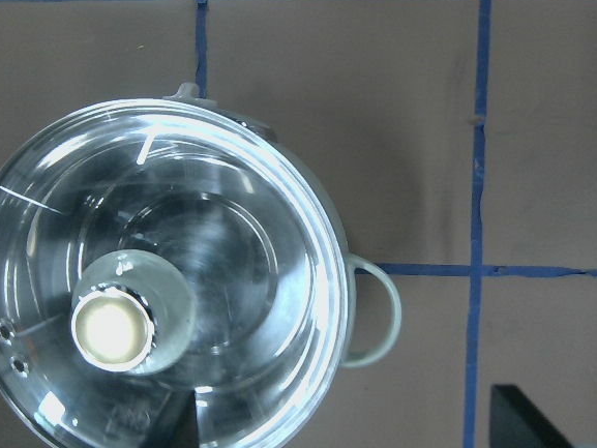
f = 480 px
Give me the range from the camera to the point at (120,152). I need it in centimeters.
approx. 32.9 centimeters
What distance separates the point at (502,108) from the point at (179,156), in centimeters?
approx. 27.1 centimeters
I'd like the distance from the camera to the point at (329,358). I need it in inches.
approx. 11.7 inches
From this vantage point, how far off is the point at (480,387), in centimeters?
approx. 42.5 centimeters
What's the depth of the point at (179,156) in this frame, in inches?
approx. 14.1 inches
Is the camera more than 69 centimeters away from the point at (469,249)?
no
